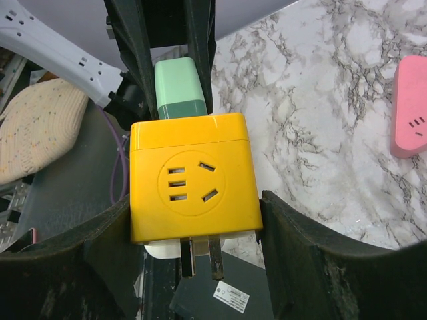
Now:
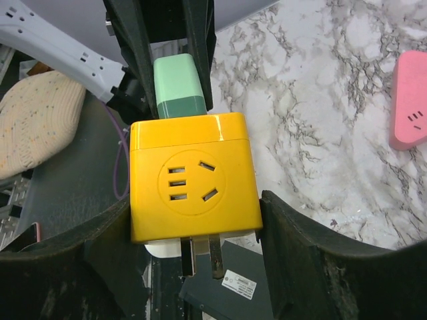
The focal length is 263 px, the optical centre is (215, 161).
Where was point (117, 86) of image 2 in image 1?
[114, 91]
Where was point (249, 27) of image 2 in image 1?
[249, 35]
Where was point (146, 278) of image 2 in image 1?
[138, 287]
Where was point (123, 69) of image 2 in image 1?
[121, 74]
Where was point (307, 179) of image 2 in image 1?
[305, 187]
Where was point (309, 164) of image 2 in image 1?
[307, 172]
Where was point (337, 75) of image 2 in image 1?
[337, 81]
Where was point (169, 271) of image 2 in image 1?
[162, 280]
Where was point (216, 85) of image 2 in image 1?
[215, 92]
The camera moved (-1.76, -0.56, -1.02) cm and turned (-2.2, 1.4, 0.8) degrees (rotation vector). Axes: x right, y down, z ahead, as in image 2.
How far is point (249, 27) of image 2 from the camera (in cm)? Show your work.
Match in image 1: (249, 35)
Lens distortion: small
Corrected for the turn = (249, 35) rotated by (2.2, -1.4, -0.8) degrees = (241, 22)
Parallax in x = 241 - 249 = -8 px, too small to triangulate
Depth by eye ≈ 60.7 cm
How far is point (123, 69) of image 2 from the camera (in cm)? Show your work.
Match in image 1: (121, 74)
Lens distortion: small
Corrected for the turn = (121, 74) rotated by (2.2, -1.4, -0.8) degrees = (111, 63)
Parallax in x = 111 - 123 = -12 px
Pixels from centre = 111 - 215 = -104 px
Depth = (focal length × move right - pixels from centre × move ahead) / parallax = (263 × (-1.76) - (-104) × (-1.02)) / (-12) = (-462.88 - 106.08) / (-12) = -568.96 / (-12) = 47.4 cm
